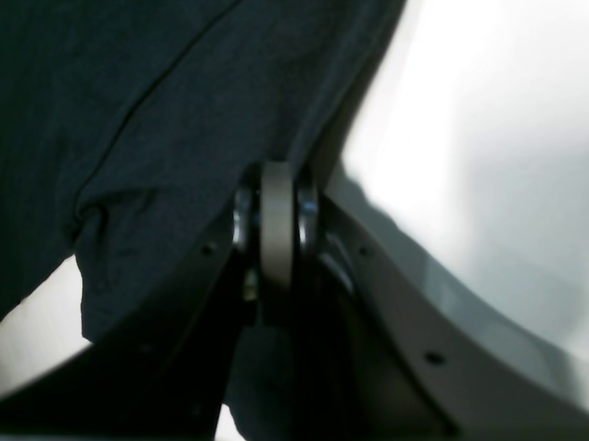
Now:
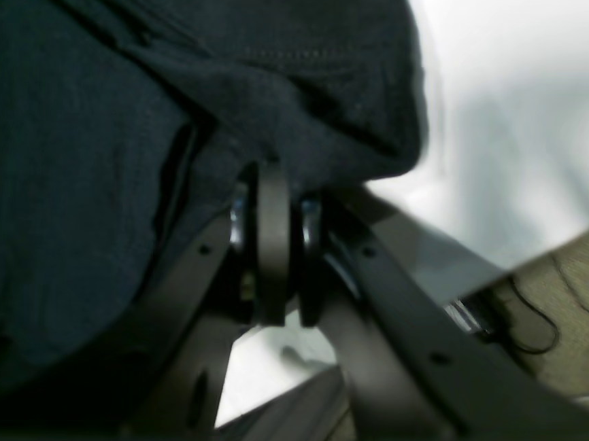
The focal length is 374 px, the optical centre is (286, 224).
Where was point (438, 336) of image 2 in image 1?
on the gripper
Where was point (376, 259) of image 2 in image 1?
on the gripper
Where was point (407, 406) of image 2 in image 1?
on the gripper
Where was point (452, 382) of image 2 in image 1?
on the gripper
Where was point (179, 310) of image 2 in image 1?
on the gripper
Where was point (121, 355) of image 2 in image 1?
on the gripper
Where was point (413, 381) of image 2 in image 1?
on the gripper
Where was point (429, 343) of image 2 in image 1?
on the gripper
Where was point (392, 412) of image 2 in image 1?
on the gripper
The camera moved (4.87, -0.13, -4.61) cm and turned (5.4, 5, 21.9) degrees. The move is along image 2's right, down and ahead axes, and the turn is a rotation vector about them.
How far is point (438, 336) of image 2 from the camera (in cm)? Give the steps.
In image 1: it moves with the camera, so can't triangulate
Depth by eye ≈ 6.2 cm
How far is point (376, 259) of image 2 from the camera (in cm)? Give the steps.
In image 1: it moves with the camera, so can't triangulate
Depth by eye ≈ 8.2 cm
